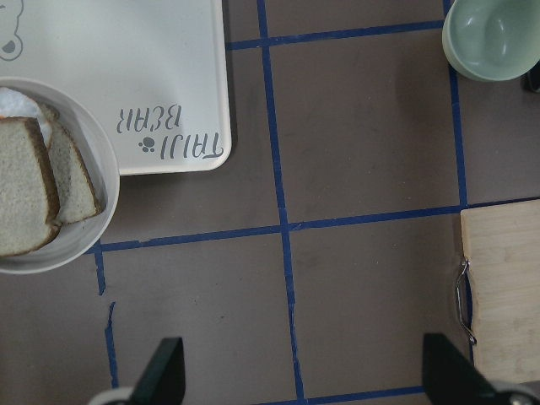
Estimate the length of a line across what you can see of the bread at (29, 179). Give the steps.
True size ≈ 12.2 cm
Opposite edges: (29, 118), (29, 251)
Size in pixels = 251 - 118 = 133 px
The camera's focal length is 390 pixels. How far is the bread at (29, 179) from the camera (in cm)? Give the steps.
Distance from the camera = focal length × true size / size in pixels = 390 × 12.2 / 133 = 35.8 cm
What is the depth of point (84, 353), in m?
0.516
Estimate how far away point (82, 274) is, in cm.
51.0
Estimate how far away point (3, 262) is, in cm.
38.2
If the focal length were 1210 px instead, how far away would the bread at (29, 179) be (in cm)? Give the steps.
Distance from the camera = focal length × true size / size in pixels = 1210 × 12.2 / 133 = 111.0 cm
